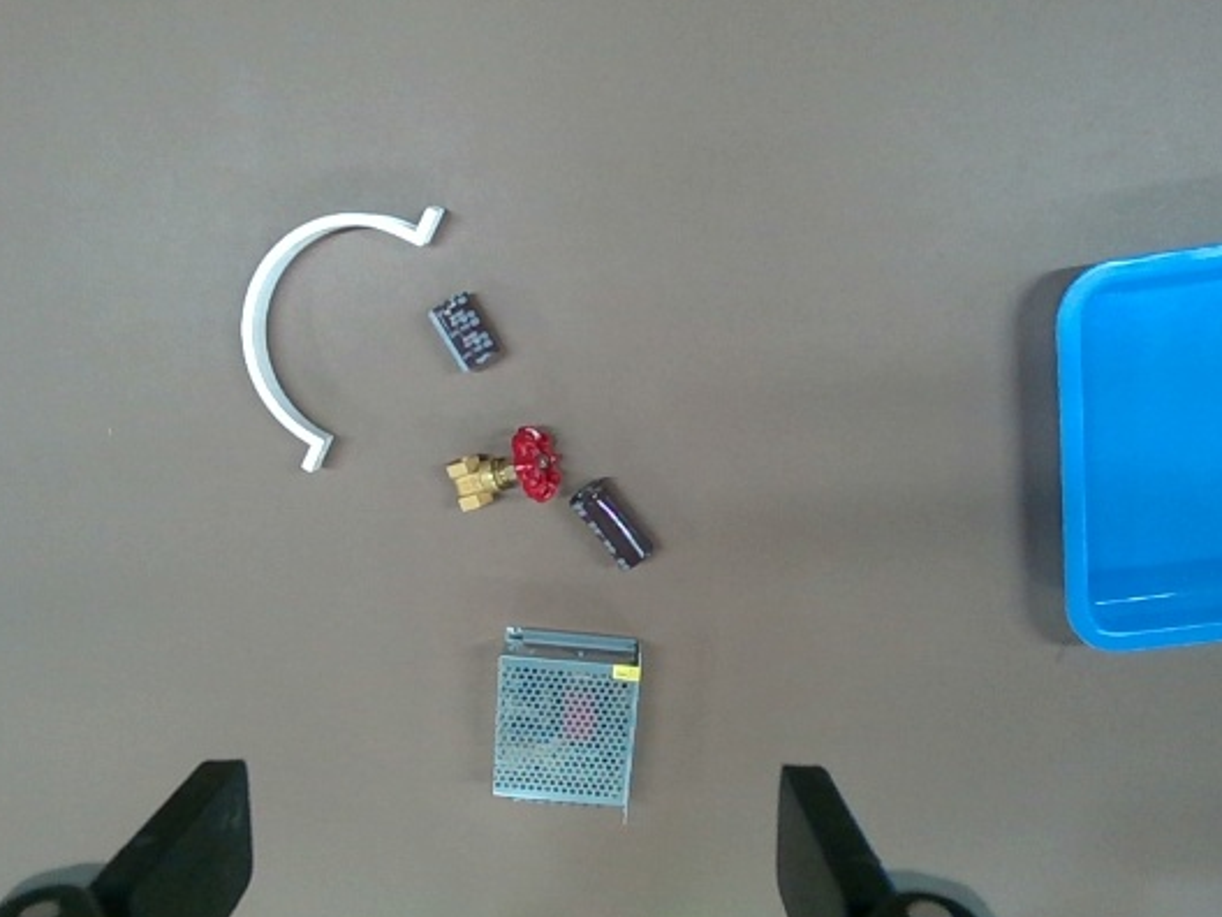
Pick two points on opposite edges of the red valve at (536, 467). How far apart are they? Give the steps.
Physical size ≈ 5.1 cm
Edges: (531, 426), (541, 502)
Apparent size = √((541 − 531)² + (502 − 426)²) = 77 px
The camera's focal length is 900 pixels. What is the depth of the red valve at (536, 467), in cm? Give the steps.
Depth = focal length × physical size / apparent size = 900 × 5.1 / 77 = 59.6 cm
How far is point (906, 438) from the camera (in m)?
0.62
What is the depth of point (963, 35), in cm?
56.5
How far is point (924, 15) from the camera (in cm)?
56.3
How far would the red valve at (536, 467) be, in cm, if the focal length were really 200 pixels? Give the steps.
Depth = focal length × physical size / apparent size = 200 × 5.1 / 77 = 13.2 cm
